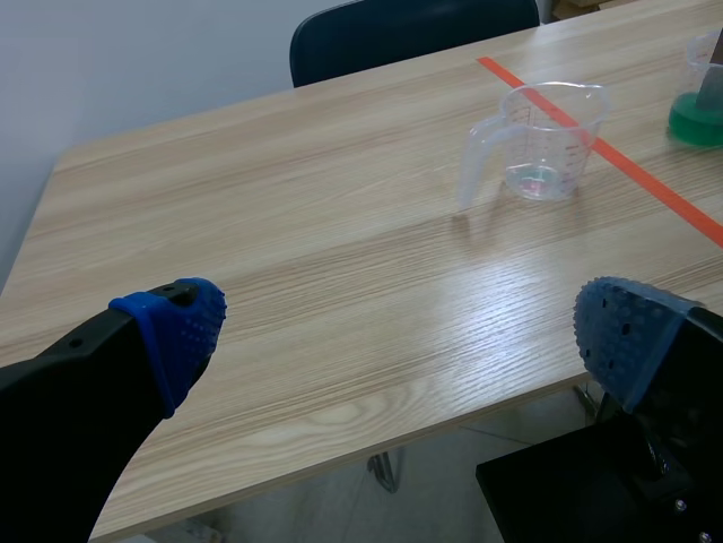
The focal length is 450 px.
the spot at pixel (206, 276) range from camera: 43 cm
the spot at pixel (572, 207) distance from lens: 43 cm
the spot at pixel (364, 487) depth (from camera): 98 cm
